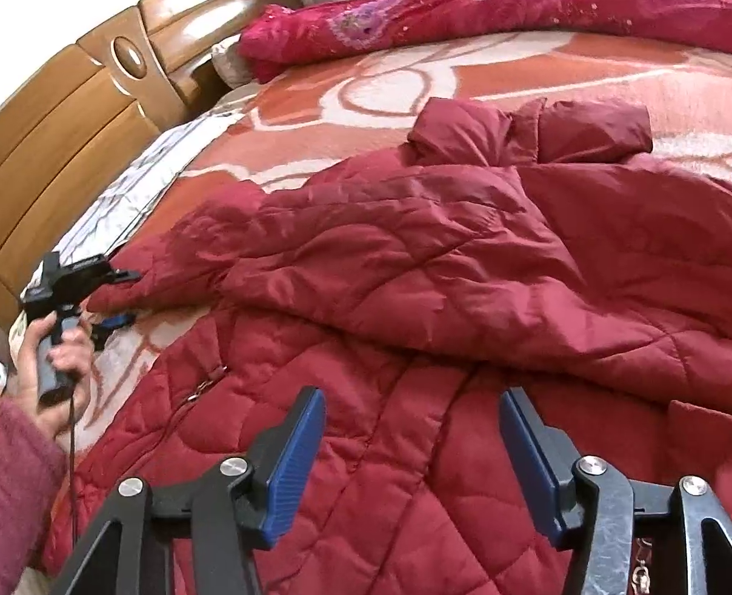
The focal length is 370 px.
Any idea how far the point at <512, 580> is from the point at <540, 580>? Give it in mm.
12 mm
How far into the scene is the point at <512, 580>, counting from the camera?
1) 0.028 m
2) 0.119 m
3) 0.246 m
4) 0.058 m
2) 0.119 m
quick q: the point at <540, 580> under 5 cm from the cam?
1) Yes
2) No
2) No
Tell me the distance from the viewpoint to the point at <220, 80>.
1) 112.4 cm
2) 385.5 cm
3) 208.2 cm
1) 112.4 cm
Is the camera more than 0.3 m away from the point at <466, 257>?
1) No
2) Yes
1) No
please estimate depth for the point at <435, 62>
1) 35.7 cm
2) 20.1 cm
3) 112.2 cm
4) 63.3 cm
4) 63.3 cm
